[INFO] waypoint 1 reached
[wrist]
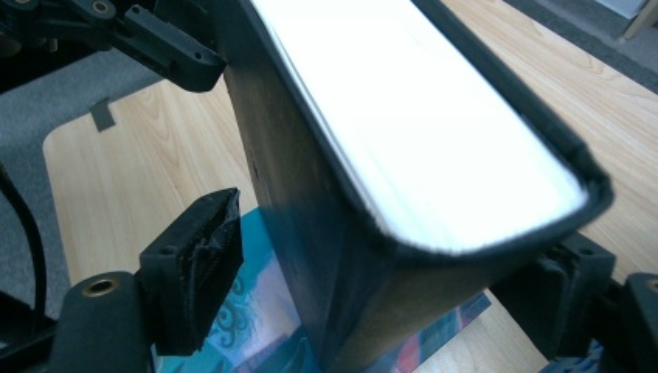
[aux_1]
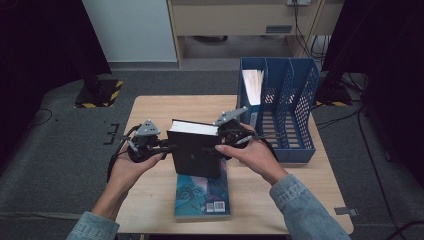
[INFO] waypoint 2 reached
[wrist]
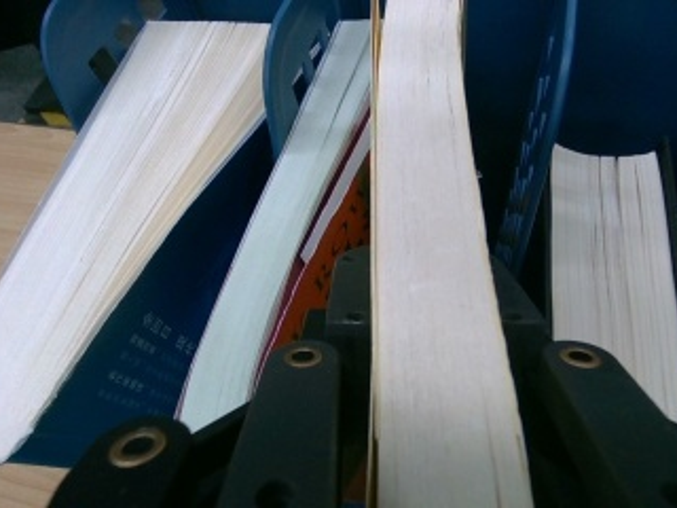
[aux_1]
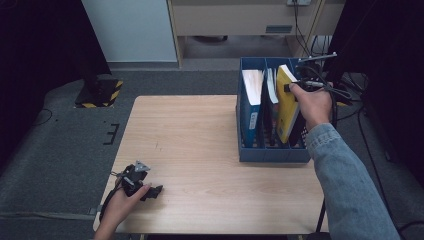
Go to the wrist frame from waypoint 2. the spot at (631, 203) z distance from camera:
15.9 cm.
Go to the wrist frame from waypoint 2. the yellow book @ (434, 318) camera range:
7.1 cm.
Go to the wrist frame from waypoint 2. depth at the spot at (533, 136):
16.0 cm.
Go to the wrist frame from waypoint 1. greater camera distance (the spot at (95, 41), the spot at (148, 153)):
The spot at (148, 153).
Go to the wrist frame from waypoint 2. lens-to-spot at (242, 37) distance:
18.4 cm.
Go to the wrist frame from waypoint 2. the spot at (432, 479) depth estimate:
5.9 cm.
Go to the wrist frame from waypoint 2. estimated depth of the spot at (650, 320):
13.7 cm.
